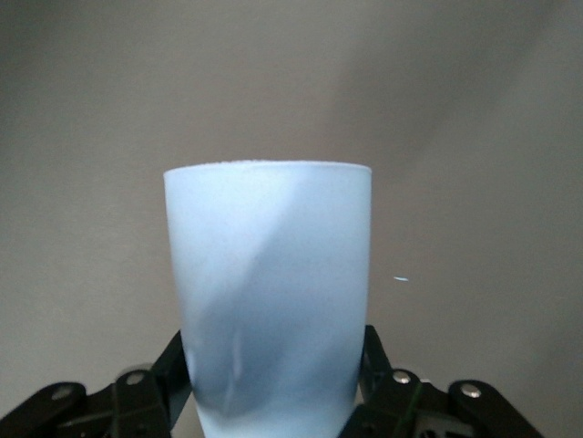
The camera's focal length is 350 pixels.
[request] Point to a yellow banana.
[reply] yellow banana not found
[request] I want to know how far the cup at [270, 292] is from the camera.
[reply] 0.111 m
